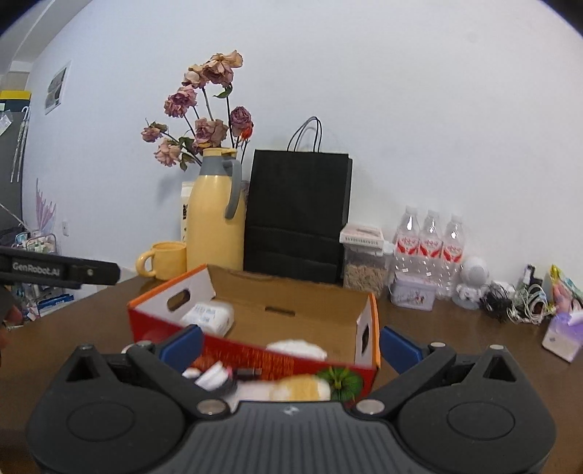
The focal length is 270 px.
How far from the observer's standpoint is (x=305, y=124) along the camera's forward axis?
0.671 meters

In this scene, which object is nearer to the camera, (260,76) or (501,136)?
(501,136)

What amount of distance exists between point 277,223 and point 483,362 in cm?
62.8

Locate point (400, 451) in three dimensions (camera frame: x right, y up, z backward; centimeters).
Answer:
(2.1, -3.7, -4.1)

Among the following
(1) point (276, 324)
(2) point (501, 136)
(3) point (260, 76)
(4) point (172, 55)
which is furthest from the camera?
(4) point (172, 55)

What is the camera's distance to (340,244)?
2.064 feet

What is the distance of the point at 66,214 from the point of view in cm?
119.1

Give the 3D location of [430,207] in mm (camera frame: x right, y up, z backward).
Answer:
(368, 147, -643)

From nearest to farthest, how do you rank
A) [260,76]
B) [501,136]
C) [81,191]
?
1. [501,136]
2. [260,76]
3. [81,191]

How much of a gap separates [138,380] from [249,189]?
0.655m

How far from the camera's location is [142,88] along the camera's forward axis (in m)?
0.835

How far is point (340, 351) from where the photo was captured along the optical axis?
40.1 centimetres

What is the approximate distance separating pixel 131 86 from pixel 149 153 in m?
0.390

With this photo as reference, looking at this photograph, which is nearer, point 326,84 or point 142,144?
point 326,84

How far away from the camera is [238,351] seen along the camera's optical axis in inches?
11.18

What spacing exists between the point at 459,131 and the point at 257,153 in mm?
549

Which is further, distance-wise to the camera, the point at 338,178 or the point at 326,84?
the point at 326,84

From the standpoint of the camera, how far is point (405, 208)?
0.667 meters

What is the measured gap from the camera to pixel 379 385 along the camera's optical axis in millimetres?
323

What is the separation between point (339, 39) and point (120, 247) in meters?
1.187

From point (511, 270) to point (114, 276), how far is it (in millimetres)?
879

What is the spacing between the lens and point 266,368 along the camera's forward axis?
11.09 inches

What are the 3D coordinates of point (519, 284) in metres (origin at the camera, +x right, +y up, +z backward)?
(0.650, -0.062, -0.569)
